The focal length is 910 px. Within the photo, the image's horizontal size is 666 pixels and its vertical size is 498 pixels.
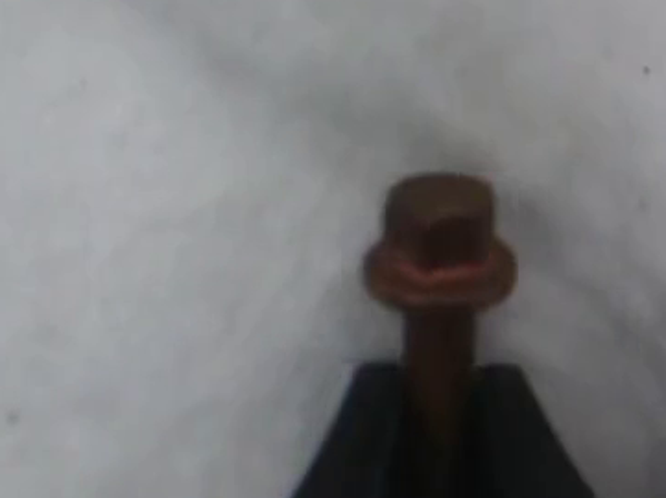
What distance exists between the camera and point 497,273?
0.322 feet

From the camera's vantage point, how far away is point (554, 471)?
0.306 feet

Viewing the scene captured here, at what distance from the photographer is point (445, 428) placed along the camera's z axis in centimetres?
10.7

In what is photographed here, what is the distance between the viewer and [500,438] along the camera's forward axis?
99 mm

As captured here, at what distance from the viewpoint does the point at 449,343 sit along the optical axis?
0.103m

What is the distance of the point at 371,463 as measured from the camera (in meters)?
0.095

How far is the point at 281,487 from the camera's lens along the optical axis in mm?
127
